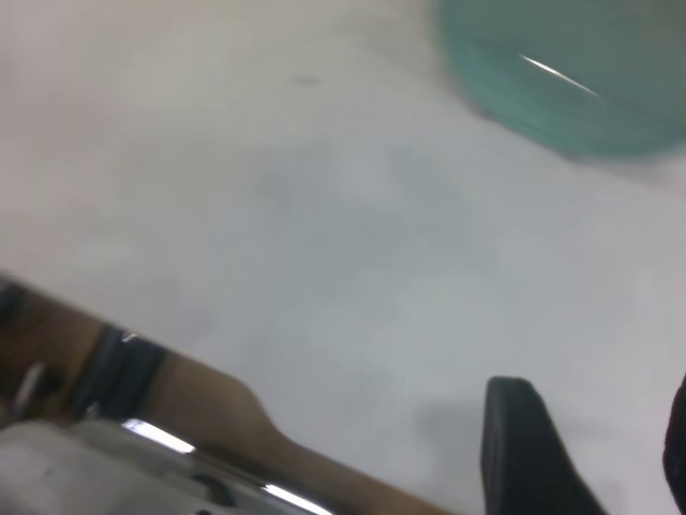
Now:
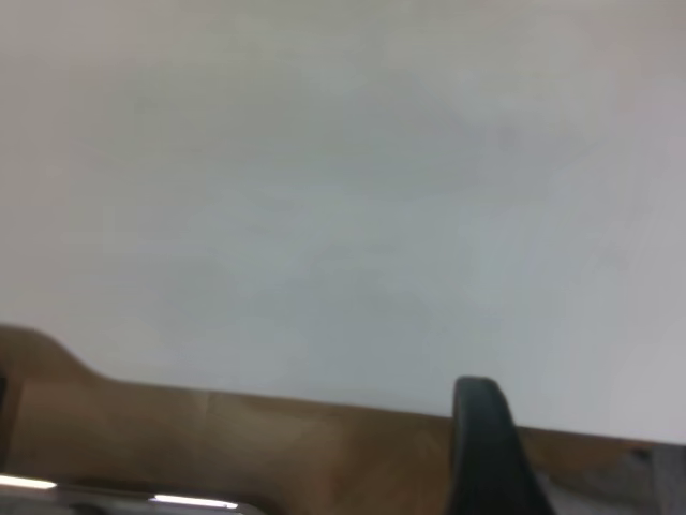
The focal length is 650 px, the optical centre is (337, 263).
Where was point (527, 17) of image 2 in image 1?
out of view
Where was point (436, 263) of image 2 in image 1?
[570, 429]
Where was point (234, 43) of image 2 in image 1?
[443, 200]
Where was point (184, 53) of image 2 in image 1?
[402, 200]
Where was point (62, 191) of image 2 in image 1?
[285, 291]
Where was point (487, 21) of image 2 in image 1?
[671, 225]
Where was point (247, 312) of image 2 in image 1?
[400, 426]
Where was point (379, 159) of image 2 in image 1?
[542, 325]
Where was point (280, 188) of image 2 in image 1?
[451, 329]
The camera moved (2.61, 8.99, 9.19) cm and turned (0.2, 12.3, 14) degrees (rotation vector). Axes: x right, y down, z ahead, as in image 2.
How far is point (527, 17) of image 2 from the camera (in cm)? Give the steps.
In image 1: out of view, so can't triangulate
Depth by eye ≈ 44.8 cm
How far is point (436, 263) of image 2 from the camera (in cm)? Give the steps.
In image 1: (570, 429)
Lens distortion: small
Corrected for the turn = (570, 429) rotated by (-0.2, -12.3, -14) degrees = (454, 380)
Parallax in y = 380 - 263 = 117 px
Pixels from centre = 380 - 263 = 117 px
Depth = (focal length · move down - pixels from centre · move ahead) / parallax = (650 · 8.99 - 117 · 9.19) / 117 = (5843.5 - 1075.23) / 117 = 4768.27 / 117 = 40.8 cm
